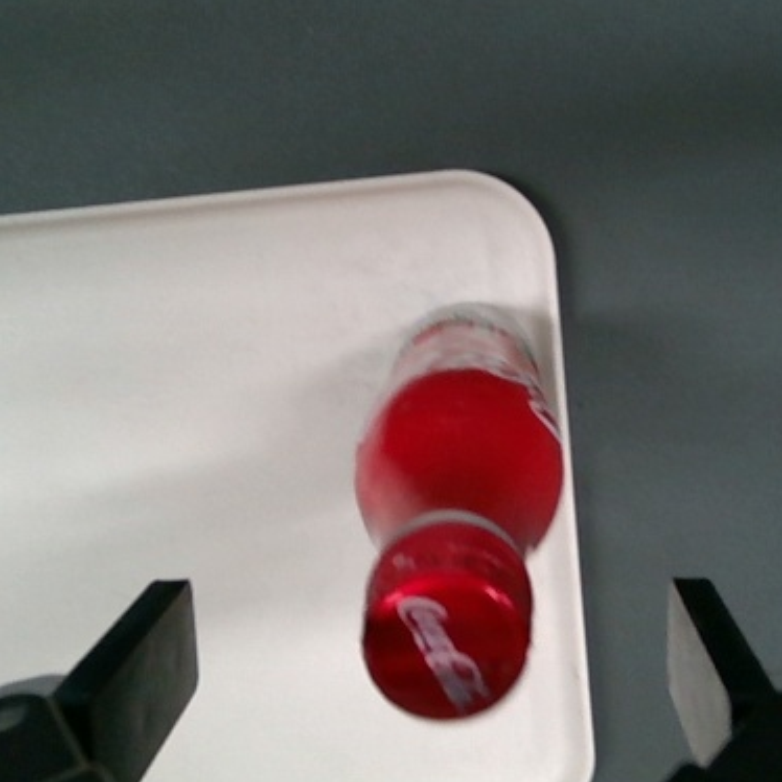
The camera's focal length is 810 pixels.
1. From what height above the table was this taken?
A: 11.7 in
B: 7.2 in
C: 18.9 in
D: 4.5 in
A
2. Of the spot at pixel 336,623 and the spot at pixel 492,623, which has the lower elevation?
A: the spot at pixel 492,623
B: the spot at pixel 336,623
B
